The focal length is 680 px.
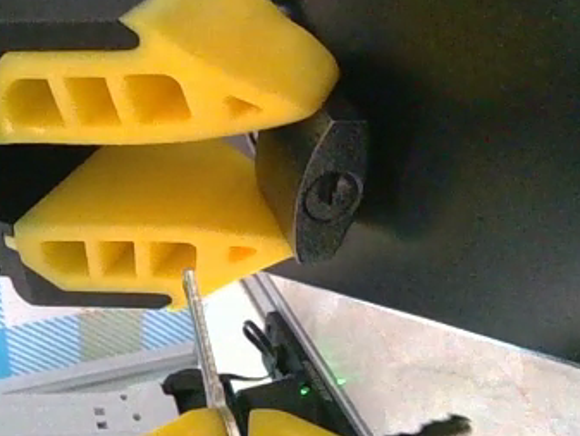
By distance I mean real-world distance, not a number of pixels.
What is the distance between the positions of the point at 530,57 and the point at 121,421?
0.437m

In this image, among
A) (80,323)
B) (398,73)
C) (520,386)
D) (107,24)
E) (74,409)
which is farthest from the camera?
(80,323)

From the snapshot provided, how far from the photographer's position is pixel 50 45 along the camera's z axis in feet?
0.373

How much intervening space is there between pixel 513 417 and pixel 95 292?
294mm

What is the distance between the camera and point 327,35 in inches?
5.77

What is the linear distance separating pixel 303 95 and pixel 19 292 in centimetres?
8.2

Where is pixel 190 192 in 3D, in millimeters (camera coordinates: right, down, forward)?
(-21, -6, 142)

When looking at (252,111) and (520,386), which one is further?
(520,386)

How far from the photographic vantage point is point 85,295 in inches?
5.94

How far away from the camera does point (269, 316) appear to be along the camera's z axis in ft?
2.152

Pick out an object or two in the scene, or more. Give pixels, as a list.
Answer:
- key [207, 355]

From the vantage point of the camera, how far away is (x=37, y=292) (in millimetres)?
151

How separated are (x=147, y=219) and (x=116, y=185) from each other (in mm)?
12

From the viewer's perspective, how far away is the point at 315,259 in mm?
138

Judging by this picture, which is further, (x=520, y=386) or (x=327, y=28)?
(x=520, y=386)

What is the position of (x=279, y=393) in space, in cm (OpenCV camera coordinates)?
(-0.9, 14.6, 57.0)

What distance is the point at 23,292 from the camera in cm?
15.3

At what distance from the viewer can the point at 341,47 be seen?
144mm
